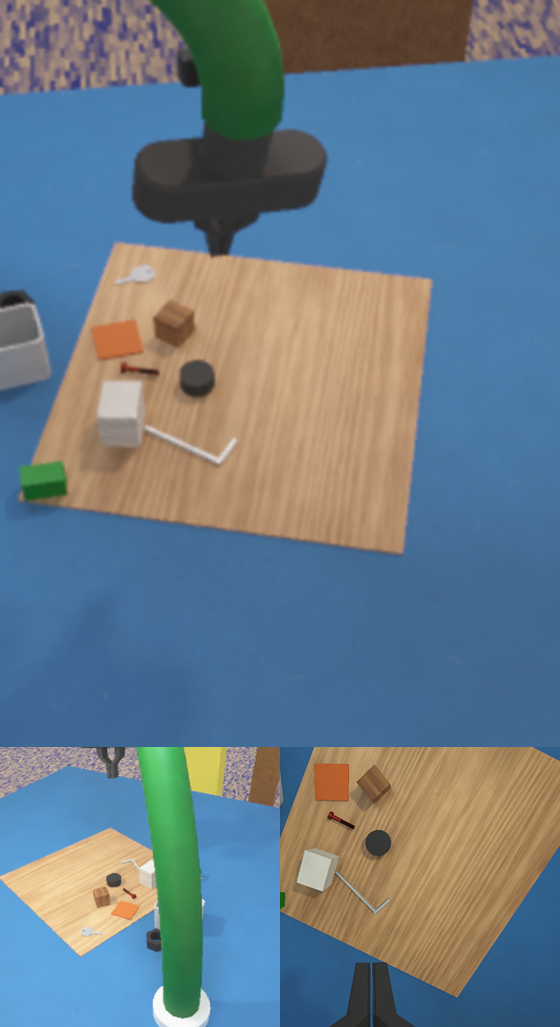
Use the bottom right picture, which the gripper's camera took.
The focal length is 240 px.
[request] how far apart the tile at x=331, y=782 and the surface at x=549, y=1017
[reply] Approx. 485 millimetres
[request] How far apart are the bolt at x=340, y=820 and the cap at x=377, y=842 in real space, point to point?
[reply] Approx. 61 millimetres
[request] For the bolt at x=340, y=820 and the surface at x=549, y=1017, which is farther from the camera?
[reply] The surface at x=549, y=1017
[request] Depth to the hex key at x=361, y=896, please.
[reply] Approx. 338 millimetres
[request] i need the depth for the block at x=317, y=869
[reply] Approx. 284 millimetres
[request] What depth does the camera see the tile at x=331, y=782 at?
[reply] Approx. 301 millimetres
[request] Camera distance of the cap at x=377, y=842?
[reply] Approx. 312 millimetres
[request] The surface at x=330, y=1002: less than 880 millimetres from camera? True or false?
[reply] True
